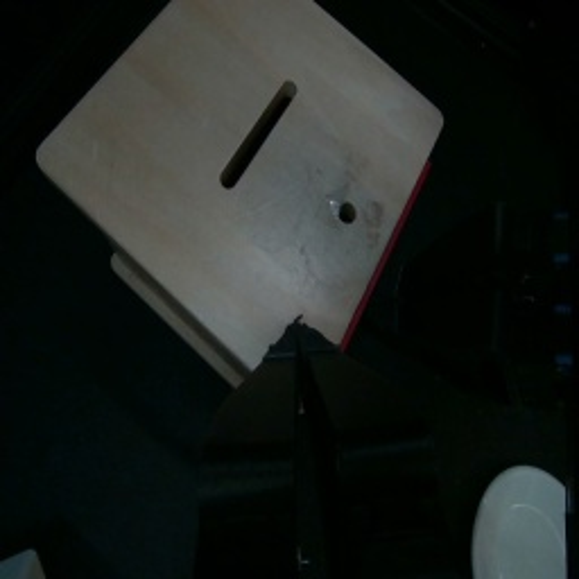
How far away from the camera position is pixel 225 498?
0.229 ft

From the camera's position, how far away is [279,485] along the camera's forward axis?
7.0 cm

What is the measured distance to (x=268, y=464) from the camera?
7.2 centimetres

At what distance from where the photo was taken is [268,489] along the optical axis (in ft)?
0.23

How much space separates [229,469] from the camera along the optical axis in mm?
71

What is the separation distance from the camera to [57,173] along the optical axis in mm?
156

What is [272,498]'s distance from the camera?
0.07 m

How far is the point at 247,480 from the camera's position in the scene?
70 mm
